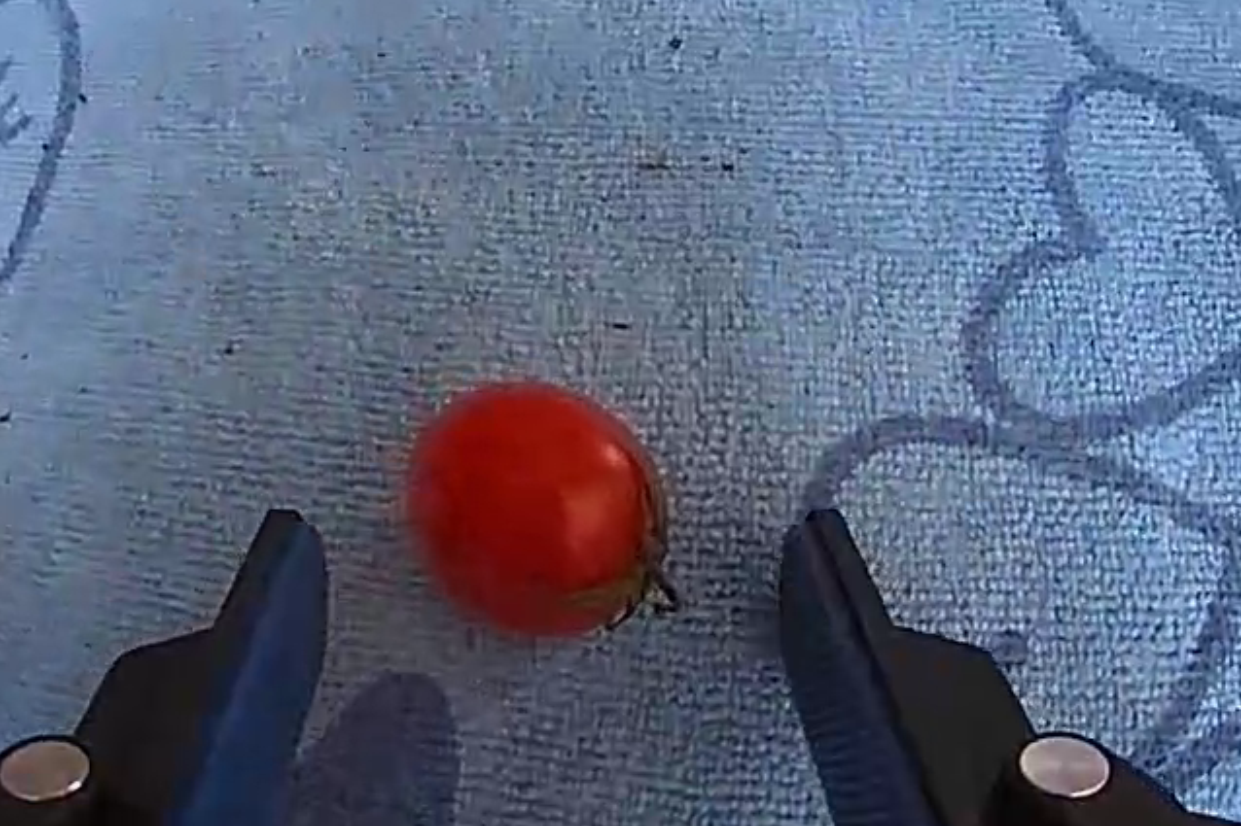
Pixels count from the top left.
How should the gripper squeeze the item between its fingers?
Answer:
Gently, to avoid crushing it.
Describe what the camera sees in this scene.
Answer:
A round red tomato rests on a bluish-grey woven cloth patterned with darker curving lines. The two dark fingers of a gripper reach in from the bottom of the view, one on either side of it. A few small dark specks are scattered over the cloth.
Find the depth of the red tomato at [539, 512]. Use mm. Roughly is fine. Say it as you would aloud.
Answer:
One hundred fourteen millimetres.
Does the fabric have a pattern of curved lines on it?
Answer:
Yes, darker curving lines run across the fabric.
